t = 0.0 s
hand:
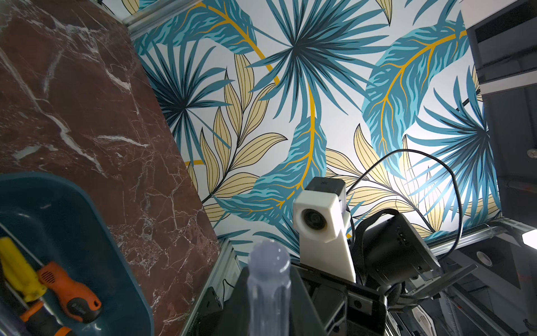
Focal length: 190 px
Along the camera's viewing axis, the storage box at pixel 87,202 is 231 mm out.
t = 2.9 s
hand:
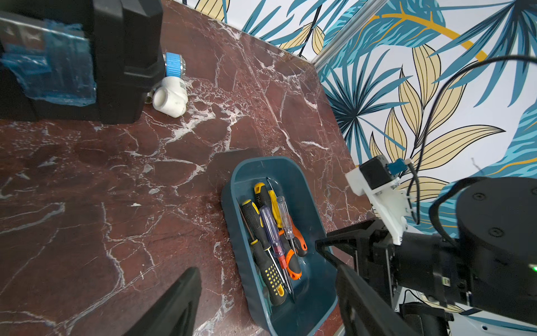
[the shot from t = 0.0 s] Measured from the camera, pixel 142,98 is 511 mm away.
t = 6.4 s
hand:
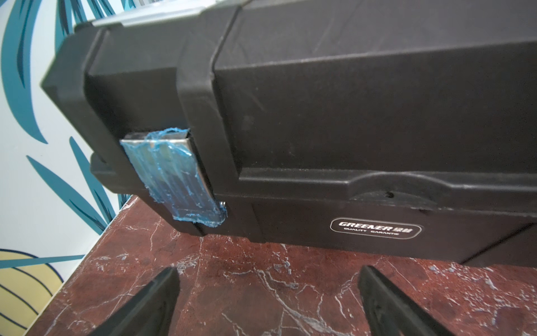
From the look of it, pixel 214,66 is 78 mm from the camera.
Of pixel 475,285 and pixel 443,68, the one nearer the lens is pixel 443,68.
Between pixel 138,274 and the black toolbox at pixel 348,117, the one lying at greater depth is pixel 138,274.
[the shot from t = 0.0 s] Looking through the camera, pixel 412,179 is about 633 mm away.
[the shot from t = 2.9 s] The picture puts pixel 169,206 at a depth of 264 mm.
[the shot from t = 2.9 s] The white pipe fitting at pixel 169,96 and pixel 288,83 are 405 mm apart.
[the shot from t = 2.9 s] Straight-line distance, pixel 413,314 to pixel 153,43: 538 mm.
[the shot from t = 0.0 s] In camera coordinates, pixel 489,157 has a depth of 608 mm.
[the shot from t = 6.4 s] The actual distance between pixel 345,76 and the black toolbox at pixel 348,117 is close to 16 mm.
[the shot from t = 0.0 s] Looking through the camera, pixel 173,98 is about 642 mm away.
